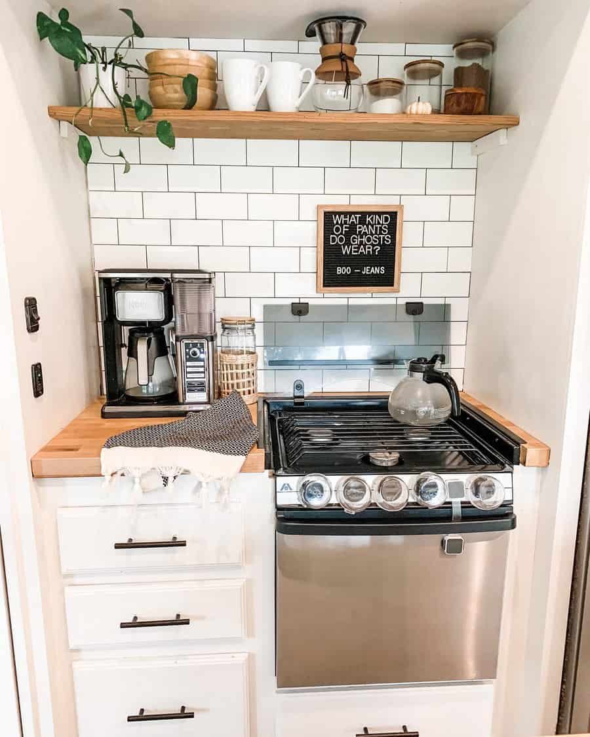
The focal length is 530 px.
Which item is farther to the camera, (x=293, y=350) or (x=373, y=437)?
(x=293, y=350)

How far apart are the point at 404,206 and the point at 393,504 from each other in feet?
3.35

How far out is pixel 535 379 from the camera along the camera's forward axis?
1.39 m

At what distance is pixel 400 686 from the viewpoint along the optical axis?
55.2 inches

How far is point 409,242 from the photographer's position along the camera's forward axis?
1.81 meters

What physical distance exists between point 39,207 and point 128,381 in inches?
21.8

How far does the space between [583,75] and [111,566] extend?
158cm

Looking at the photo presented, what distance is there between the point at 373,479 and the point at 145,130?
1.17 meters

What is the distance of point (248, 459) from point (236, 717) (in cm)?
72

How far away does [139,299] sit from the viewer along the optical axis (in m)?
1.56

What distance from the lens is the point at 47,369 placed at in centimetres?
139

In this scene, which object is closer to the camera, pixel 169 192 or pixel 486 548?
pixel 486 548

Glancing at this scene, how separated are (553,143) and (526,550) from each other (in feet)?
3.37

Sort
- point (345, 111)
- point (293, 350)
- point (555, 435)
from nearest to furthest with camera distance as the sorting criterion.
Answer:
point (555, 435) < point (345, 111) < point (293, 350)

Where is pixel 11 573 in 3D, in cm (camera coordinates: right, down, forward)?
(-67, 48, 126)

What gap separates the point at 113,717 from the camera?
1.40 m

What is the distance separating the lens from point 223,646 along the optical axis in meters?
1.40

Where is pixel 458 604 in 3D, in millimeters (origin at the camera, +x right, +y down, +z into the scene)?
(407, 589, 1329)

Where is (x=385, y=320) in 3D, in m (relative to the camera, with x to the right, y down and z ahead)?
(0.31, -0.17, 1.85)

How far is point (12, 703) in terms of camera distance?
1.32m

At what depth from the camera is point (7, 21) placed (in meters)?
1.18

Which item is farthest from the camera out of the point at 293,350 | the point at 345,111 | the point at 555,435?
the point at 293,350

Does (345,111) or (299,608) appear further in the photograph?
(345,111)
